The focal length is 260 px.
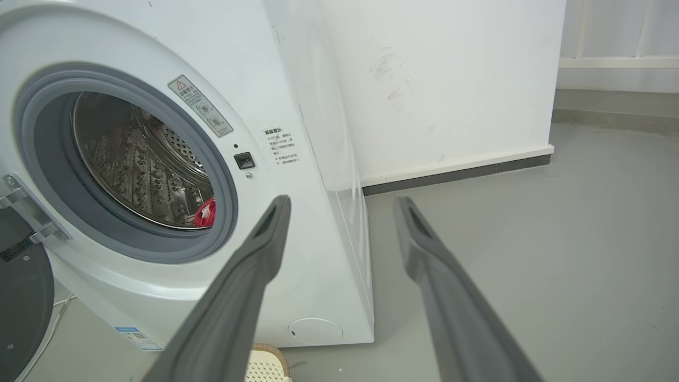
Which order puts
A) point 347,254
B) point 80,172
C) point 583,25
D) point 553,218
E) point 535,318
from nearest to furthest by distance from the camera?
point 347,254, point 80,172, point 535,318, point 553,218, point 583,25

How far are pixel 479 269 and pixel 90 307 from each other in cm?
92.7

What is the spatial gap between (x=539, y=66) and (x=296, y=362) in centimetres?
106.2

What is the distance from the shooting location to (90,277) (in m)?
0.494

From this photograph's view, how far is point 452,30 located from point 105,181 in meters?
0.957

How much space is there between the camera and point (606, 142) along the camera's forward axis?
3.101 ft

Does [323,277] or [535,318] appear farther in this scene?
[535,318]

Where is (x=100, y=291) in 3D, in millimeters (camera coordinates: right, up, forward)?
(-489, -215, 517)

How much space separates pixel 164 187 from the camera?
0.752 m

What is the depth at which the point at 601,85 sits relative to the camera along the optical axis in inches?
45.83

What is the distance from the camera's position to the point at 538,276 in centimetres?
60.5

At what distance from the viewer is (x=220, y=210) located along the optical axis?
0.403 m

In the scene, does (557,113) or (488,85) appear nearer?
(488,85)

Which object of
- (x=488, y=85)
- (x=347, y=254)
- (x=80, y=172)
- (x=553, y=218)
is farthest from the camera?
(x=488, y=85)

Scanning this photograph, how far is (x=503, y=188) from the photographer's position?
0.892 m

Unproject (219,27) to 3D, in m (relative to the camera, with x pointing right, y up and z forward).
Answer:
(-0.116, 0.158, 0.253)

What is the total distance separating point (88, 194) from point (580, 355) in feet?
3.151

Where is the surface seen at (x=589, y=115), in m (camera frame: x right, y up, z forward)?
(1.092, 0.314, 1.083)

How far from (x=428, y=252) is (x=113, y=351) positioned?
3.386ft

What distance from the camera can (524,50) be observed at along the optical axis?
75.4cm

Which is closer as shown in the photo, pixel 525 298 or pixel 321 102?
pixel 321 102

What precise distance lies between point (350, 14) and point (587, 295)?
92.0 cm

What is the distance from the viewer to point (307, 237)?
15.56 inches
